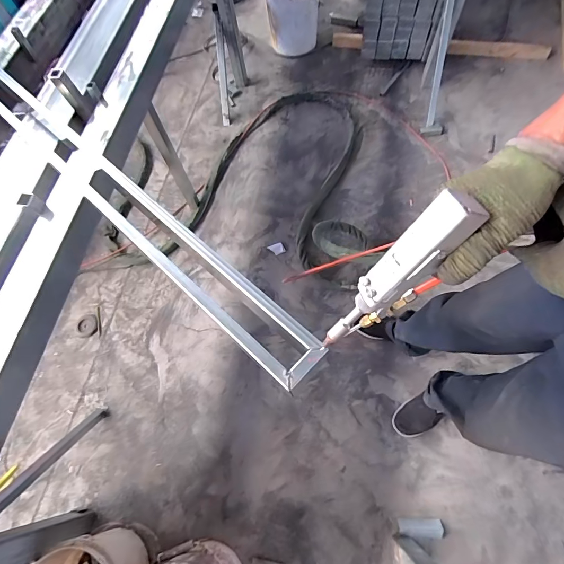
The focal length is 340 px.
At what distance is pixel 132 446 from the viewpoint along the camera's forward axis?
1195 millimetres

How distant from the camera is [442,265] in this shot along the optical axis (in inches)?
12.73

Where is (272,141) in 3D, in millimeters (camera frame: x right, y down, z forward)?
(-51, -736, 1796)

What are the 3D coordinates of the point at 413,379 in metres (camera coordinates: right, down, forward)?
(0.479, 0.355, 1.254)

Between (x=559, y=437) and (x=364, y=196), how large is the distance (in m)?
1.245

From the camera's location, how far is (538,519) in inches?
42.01

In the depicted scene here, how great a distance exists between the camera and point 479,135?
67.05 inches

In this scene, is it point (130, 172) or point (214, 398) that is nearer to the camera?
point (214, 398)

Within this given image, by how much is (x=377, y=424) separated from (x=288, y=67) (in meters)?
1.952

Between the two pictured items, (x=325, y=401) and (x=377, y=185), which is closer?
(x=325, y=401)

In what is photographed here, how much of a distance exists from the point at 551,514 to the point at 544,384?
82.5cm

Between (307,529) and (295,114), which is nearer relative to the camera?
(307,529)

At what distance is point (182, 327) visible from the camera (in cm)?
139.3

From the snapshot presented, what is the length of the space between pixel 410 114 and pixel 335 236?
85.6 centimetres

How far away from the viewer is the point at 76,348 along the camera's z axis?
4.446 feet

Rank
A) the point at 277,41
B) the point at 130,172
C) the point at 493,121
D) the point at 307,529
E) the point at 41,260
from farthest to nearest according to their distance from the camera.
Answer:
the point at 277,41 > the point at 493,121 > the point at 130,172 > the point at 307,529 > the point at 41,260

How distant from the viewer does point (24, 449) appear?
47.24 inches

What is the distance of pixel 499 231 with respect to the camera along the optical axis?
301 millimetres

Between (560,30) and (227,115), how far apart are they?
193.1 centimetres

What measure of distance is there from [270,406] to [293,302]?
0.414m

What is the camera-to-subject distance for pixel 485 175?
315 millimetres

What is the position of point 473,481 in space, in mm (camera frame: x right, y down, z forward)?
(623, 649, 1119)

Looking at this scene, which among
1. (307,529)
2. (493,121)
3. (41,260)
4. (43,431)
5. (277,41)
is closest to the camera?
(41,260)
